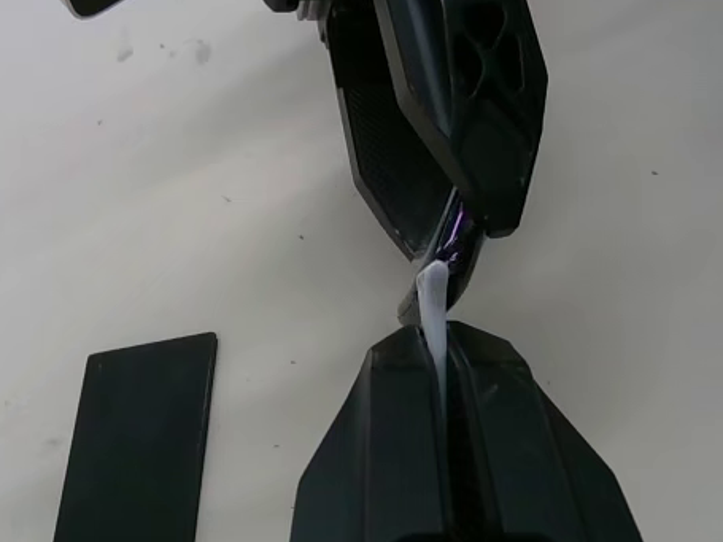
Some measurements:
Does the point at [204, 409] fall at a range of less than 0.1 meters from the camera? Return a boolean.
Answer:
false
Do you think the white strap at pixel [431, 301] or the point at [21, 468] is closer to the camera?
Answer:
white strap at pixel [431, 301]
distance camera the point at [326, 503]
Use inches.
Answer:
2.5
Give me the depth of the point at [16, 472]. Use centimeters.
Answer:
24.1
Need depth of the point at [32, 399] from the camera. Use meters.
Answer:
0.257
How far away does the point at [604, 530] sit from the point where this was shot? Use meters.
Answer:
0.060
